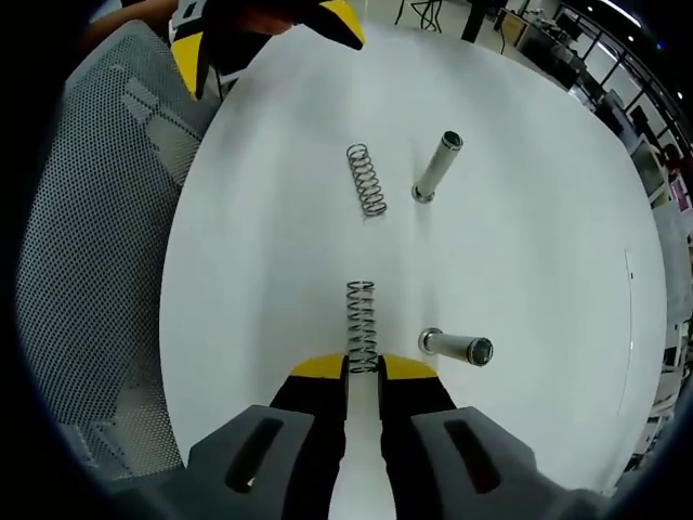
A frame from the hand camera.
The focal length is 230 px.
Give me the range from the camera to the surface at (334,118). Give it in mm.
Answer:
171 millimeters
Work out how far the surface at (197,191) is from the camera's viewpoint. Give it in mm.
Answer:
149 millimeters
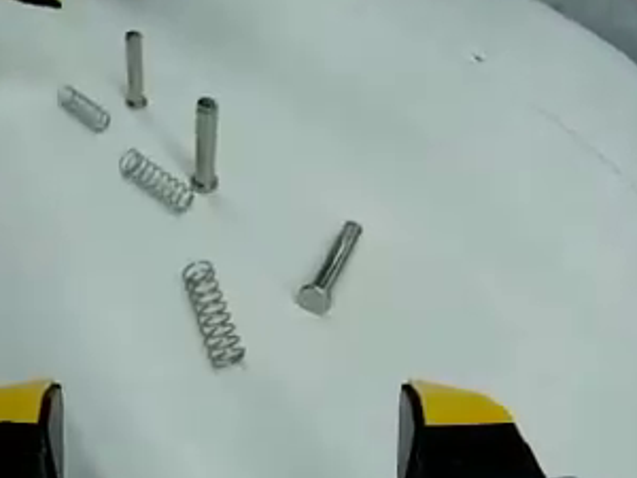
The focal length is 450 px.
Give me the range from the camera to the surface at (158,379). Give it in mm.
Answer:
179 millimeters
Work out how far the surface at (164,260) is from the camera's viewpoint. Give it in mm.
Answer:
220 millimeters
